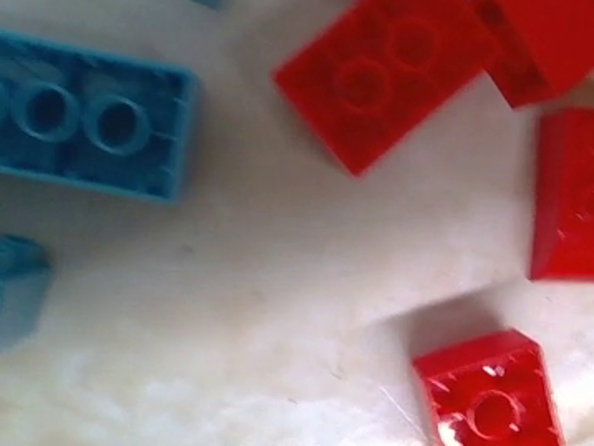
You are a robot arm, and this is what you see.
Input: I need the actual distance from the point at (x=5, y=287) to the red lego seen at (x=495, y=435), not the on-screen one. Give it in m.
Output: 0.123 metres
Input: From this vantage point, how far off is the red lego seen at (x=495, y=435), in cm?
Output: 16.3 centimetres
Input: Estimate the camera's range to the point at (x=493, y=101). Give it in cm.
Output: 17.9 centimetres
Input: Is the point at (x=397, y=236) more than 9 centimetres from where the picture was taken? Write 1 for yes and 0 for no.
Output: 1
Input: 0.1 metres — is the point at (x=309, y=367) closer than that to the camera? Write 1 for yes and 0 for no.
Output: 0
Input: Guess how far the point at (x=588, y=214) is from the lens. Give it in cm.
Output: 16.2 centimetres
